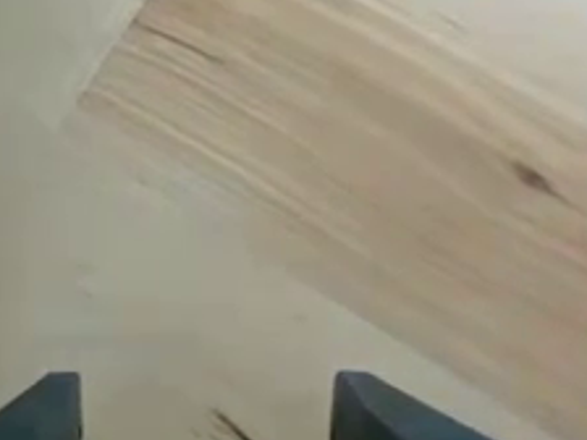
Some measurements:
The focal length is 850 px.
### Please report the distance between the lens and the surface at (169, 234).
I'd say 13.2 centimeters.

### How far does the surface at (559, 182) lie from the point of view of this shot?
13.8 centimeters from the camera.

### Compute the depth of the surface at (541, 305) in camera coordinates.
Close to 13.4 centimeters.

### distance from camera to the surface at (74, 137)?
13.4 centimeters, roughly.

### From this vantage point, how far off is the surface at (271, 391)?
Roughly 12.8 centimeters.

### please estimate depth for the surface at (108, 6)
The depth is 13.9 centimeters.

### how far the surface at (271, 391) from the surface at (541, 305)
It comes to 4.2 centimeters.

